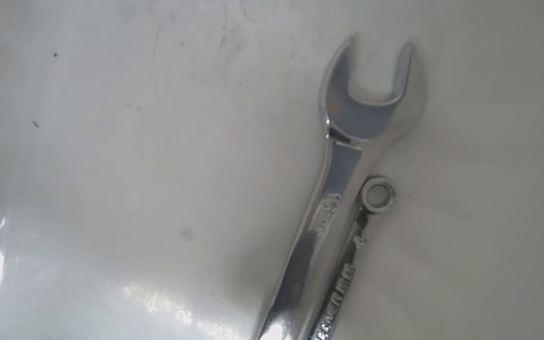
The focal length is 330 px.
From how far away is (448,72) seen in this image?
117 mm

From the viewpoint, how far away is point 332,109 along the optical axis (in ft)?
0.38

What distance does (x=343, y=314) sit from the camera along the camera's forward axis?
0.13 m

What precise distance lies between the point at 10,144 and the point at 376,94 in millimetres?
131

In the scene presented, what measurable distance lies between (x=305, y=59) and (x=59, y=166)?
98 millimetres

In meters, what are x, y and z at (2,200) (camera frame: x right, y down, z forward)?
(-0.101, 0.010, 0.114)

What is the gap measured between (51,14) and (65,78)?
0.02 metres

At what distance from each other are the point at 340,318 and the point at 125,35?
126 millimetres

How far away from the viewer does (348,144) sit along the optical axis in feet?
0.38

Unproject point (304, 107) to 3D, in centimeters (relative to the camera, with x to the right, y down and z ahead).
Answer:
(1.1, -2.1, 11.8)

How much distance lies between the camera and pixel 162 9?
0.360 ft

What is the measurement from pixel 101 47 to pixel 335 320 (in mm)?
128

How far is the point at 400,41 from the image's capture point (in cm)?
11.5

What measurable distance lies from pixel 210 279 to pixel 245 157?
0.152 feet

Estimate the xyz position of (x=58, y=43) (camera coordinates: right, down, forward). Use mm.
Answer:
(-76, -42, 110)

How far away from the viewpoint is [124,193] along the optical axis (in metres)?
0.12

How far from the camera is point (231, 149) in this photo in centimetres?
11.8

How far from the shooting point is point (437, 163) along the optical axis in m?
0.12
